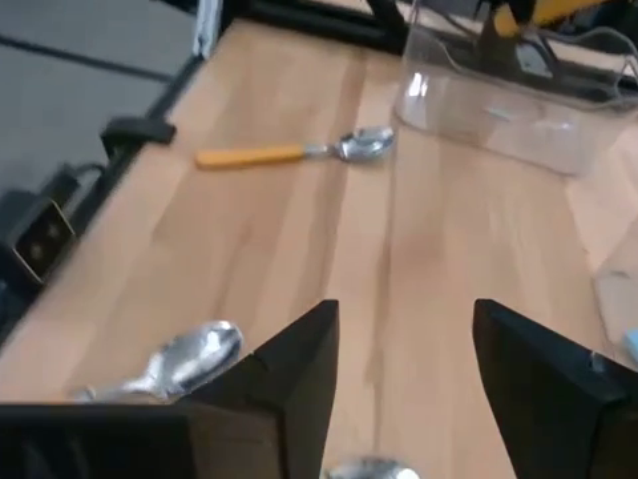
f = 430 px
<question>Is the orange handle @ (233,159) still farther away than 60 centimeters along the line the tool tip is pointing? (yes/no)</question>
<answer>No.</answer>
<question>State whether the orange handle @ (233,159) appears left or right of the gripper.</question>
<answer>left</answer>
